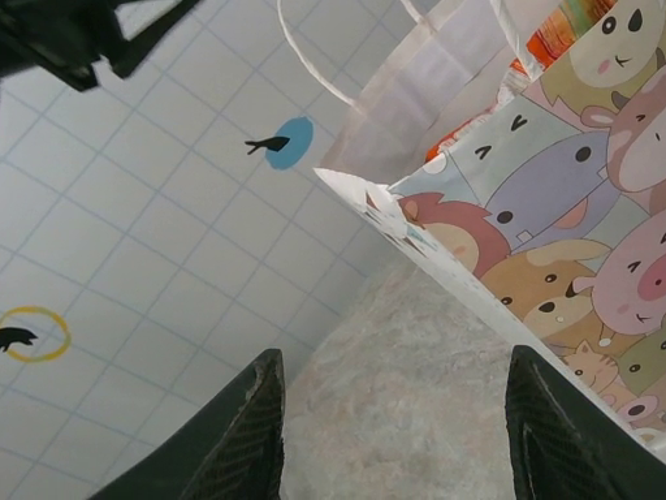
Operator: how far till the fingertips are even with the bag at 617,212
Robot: 110 millimeters.
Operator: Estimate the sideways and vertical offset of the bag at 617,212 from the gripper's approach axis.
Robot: 90 millimeters right, 25 millimeters down.
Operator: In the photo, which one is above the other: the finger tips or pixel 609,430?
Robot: The finger tips.
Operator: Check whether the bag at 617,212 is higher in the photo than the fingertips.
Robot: Yes.
